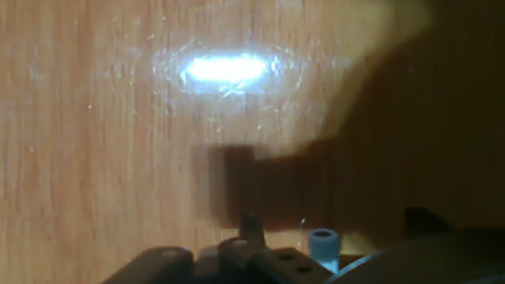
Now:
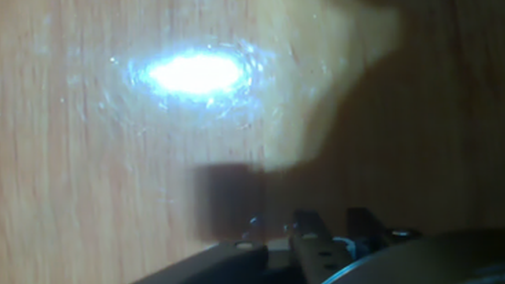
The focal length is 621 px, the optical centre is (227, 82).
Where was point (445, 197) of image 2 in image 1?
out of view
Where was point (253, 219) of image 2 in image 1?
[316, 215]
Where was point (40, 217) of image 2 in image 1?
[123, 203]
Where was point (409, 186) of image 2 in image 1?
[471, 189]
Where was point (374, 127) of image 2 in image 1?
[441, 132]
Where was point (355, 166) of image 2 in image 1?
[421, 168]
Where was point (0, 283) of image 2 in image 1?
[84, 262]
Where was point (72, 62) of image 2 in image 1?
[158, 61]
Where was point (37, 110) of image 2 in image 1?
[125, 105]
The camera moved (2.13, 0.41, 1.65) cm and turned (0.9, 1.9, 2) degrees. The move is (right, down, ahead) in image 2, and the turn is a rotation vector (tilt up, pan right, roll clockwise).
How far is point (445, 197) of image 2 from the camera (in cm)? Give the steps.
Match in image 1: out of view, so can't triangulate
Depth by eye ≈ 22.5 cm
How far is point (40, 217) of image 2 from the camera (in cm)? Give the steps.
Match in image 1: (123, 203)
Lens distortion: small
With the camera's turn undone = (123, 203) rotated by (-0.9, -1.9, -2) degrees = (106, 218)
Disparity in x = 106 - 40 = 66 px
Pixels from centre = 106 - 227 = -121 px
Depth = (focal length * move right - pixels from centre * move ahead) / disparity = (621 * 2.13 - (-121) * 1.65) / 66 = (1322.73 - (-199.65)) / 66 = 1522.38 / 66 = 23.1 cm
